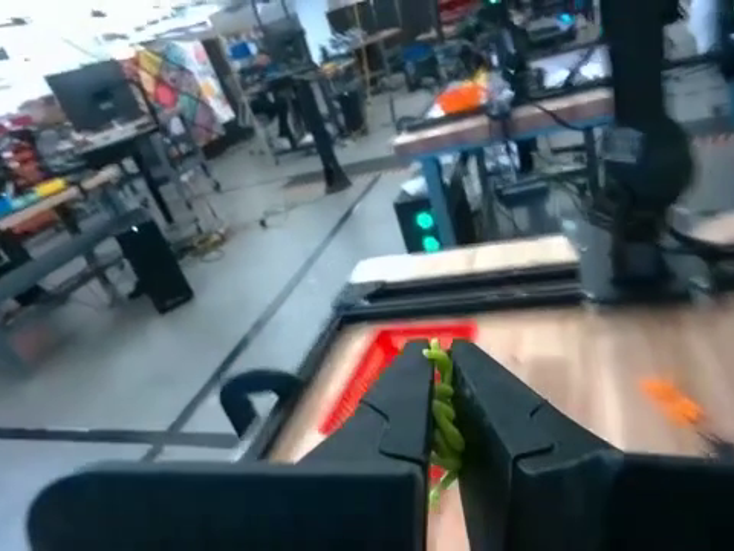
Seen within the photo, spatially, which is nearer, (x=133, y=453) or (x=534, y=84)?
(x=534, y=84)

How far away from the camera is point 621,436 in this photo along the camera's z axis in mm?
383

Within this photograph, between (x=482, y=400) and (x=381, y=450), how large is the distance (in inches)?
0.85

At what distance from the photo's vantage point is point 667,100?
1.441 ft

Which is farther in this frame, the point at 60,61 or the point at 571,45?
the point at 60,61

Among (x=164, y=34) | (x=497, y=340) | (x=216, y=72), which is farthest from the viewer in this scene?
(x=216, y=72)

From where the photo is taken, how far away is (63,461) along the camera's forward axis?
2112mm

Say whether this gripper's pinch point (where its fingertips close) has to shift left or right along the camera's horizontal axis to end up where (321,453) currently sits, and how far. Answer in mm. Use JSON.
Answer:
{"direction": "left", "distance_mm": 22}

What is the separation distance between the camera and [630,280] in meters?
0.520

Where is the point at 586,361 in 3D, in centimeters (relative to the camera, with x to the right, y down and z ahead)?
(21.4, 8.4, 46.8)

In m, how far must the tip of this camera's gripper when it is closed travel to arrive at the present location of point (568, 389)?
0.386

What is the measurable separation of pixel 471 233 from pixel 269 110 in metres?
3.916

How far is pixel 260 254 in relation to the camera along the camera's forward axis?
3.589m

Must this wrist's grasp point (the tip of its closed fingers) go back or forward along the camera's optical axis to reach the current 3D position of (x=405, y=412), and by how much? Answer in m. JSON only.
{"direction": "back", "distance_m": 0.038}

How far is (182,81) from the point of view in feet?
16.041

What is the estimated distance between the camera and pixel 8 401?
2.758 meters

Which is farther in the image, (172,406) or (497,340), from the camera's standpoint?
(172,406)

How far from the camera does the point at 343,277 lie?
9.345ft

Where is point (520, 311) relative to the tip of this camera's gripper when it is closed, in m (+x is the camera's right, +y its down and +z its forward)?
(0.165, 0.022, 0.465)

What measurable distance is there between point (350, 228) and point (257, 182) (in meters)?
2.205

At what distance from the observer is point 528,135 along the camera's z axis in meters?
1.445

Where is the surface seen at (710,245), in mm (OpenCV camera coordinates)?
(379, -33, 522)

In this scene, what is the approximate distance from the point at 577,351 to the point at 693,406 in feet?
0.391

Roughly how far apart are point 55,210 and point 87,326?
0.813 metres

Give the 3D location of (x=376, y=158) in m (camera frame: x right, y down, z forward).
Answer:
(0.103, -1.133, 4.819)

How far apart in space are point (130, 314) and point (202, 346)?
99.7 centimetres

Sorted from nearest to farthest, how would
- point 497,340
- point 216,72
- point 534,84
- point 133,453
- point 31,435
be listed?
point 497,340 < point 534,84 < point 133,453 < point 31,435 < point 216,72
